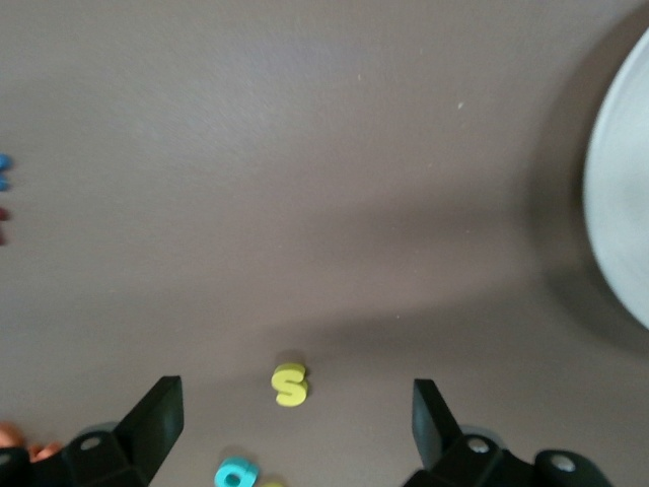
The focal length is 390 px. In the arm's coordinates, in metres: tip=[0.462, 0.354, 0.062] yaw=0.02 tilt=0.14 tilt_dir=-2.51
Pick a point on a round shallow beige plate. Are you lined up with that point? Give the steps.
Round shallow beige plate: at (616, 180)
Going straight down, the gripper lands at: (320, 323)
Offset right in the image ≈ 0.149 m
Offset up in the image ≈ 0.083 m
Image right, in the arm's axes = (cos(yaw), sin(yaw)) = (cos(0.02), sin(0.02)) = (1.000, 0.020)
Image up, in the arm's axes = (-sin(yaw), cos(yaw)) = (-0.020, 1.000)
Move = offset right · image right + offset up · image up = 0.149 · (1.000, 0.020) + 0.083 · (-0.020, 1.000) = (0.147, 0.086) m
Goal = tip + move = (0.462, 0.354) + (0.147, 0.086) = (0.609, 0.440) m
Length of the move = √(0.147² + 0.086²) = 0.170 m
Lined up (within 0.02 m)? 0.170 ≥ 0.02, so no
